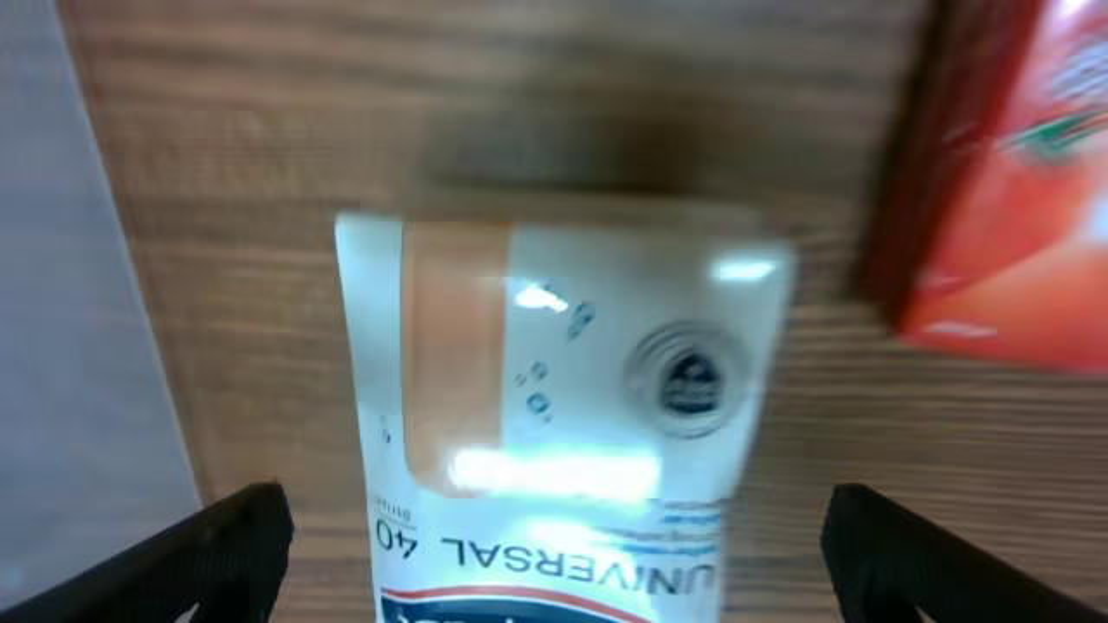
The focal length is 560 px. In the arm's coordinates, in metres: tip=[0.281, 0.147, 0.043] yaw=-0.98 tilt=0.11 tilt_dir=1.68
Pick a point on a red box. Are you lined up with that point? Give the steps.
Red box: at (987, 267)
Where the gripper would land: (553, 480)
Offset right in the picture ≈ 0.073 m
Offset up in the picture ≈ 0.039 m
Picture right, in the arm's axes = (cos(yaw), sin(yaw)) = (cos(-0.98), sin(-0.98)) = (0.557, -0.830)
Picture up, in the arm's axes = (-sin(yaw), cos(yaw)) = (0.830, 0.557)
Move = offset right · picture right + offset up · picture up = 0.073 · (0.557, -0.830) + 0.039 · (0.830, 0.557) = (0.073, -0.039) m
Target = tip + move = (0.281, 0.147) + (0.073, -0.039) = (0.354, 0.108) m
Distance to move = √(0.073² + (-0.039)²) = 0.083 m
Lined up (within 0.02 m)? 0.083 ≥ 0.02, so no
